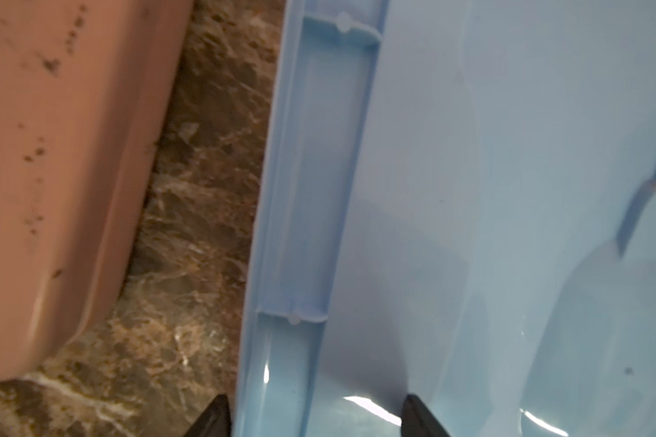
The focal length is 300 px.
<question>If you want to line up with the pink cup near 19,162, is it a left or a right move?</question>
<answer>left</answer>
